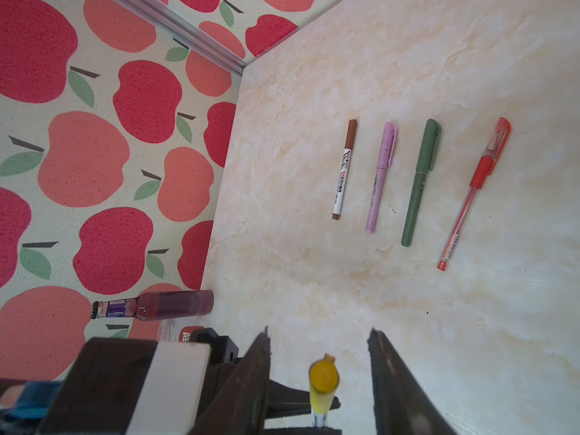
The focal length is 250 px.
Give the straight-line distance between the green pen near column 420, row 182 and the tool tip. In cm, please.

23.1 centimetres

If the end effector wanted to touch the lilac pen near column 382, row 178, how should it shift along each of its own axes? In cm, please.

8.5 centimetres to the right; 2.7 centimetres down; 23.5 centimetres forward

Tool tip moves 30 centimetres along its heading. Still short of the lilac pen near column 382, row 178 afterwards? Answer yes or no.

No

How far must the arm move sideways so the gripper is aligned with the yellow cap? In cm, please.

0.3 centimetres to the right

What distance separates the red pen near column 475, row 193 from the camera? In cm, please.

24.6 centimetres

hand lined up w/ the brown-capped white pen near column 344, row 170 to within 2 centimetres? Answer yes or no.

No

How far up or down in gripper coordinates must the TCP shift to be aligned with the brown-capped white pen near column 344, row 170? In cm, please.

3.4 centimetres down

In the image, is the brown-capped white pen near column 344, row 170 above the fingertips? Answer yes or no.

Yes

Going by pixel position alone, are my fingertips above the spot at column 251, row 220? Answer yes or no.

No

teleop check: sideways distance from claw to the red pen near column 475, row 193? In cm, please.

15.9 centimetres to the right

